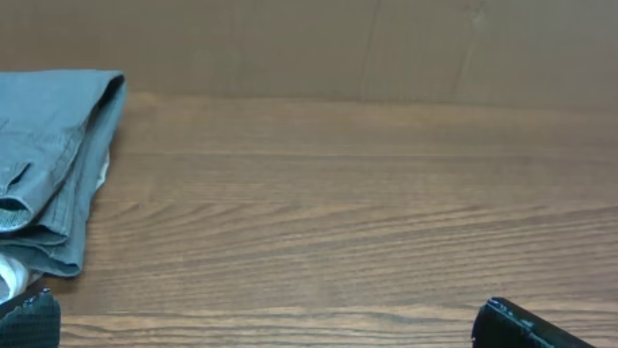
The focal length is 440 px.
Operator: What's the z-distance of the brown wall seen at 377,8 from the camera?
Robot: Roughly 57 centimetres.
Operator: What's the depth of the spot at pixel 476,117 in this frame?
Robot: About 64 centimetres from the camera.
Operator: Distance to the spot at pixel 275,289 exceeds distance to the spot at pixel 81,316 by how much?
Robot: Roughly 5 centimetres farther from the camera.
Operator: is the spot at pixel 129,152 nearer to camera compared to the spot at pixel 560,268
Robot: No.
